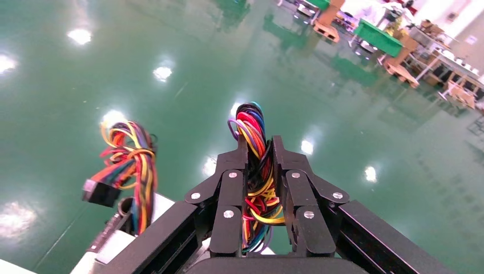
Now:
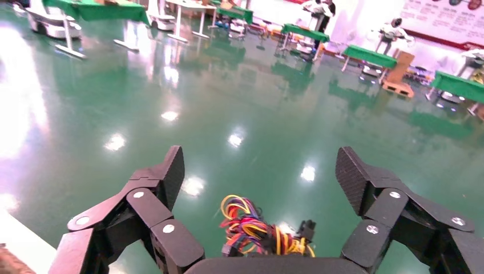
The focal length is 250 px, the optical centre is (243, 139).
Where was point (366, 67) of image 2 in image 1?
[301, 5]
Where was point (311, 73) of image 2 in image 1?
[247, 3]
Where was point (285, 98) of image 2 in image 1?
[218, 29]
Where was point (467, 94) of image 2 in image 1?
[380, 45]
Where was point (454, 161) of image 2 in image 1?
[361, 104]
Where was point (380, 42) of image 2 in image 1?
out of view
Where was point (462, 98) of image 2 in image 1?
[375, 48]
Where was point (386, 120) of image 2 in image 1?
[313, 62]
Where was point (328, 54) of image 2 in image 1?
out of view
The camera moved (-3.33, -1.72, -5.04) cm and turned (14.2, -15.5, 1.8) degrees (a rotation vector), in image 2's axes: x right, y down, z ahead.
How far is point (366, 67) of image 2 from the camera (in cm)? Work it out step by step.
Match in image 1: (301, 5)
Lens distortion: small
Corrected for the turn = (301, 5) rotated by (-14.2, 15.5, -1.8) degrees = (366, 65)
Parallax in y = 65 − 67 = -2 px, too small to triangulate
Depth ≈ 472.7 cm
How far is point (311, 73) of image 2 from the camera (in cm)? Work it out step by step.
Match in image 1: (247, 3)
Lens distortion: small
Corrected for the turn = (247, 3) rotated by (-14.2, 15.5, -1.8) degrees = (310, 71)
Parallax in y = 71 − 73 = -2 px, too small to triangulate
Depth ≈ 415.6 cm
